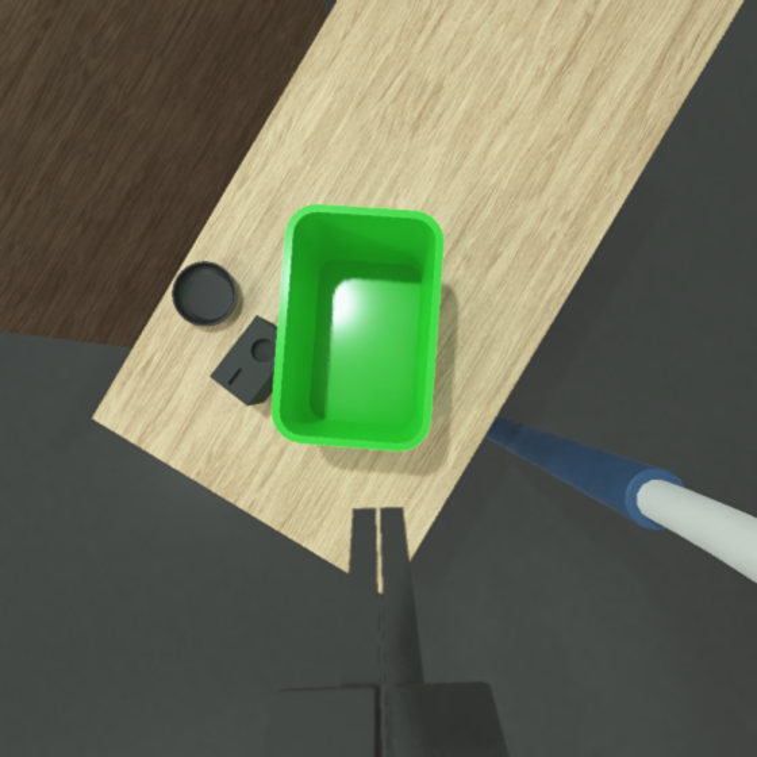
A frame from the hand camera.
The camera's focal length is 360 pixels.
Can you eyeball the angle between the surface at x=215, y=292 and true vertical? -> 90 deg
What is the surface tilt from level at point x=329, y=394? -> 0 deg
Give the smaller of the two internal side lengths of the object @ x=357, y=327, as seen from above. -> 15.5 cm
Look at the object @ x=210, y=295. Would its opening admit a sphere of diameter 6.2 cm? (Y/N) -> Y
